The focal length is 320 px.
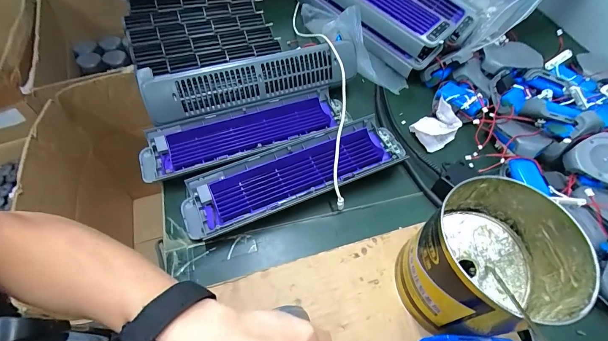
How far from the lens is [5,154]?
0.862 metres

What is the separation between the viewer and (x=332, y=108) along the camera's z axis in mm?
487

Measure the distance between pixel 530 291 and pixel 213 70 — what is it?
0.428m

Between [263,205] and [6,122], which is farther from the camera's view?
[6,122]

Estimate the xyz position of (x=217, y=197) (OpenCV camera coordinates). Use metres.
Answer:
(-0.104, 0.033, 0.383)

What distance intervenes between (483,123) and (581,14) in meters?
0.361

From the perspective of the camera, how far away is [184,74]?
0.401 m

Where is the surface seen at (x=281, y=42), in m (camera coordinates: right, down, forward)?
(-0.039, -0.222, 0.554)

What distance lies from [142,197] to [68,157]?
10.88 inches

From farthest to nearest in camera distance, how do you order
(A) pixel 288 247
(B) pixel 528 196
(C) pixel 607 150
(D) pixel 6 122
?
(D) pixel 6 122 → (C) pixel 607 150 → (A) pixel 288 247 → (B) pixel 528 196

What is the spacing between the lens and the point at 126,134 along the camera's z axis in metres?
0.841

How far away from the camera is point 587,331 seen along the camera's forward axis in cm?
33.7

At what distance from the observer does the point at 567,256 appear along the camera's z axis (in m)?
0.273

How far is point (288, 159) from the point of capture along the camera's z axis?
410mm

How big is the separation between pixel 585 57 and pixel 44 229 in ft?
2.625

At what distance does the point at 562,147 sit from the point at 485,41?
0.220 m

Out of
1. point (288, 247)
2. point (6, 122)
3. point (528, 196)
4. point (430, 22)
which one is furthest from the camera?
point (6, 122)

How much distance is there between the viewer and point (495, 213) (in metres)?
0.327

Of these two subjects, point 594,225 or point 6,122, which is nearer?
point 594,225

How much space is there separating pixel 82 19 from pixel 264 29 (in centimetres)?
84.8

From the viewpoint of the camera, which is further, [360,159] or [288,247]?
[360,159]

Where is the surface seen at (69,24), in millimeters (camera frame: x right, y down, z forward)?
(-784, -488, 1063)

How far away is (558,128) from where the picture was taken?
0.432m
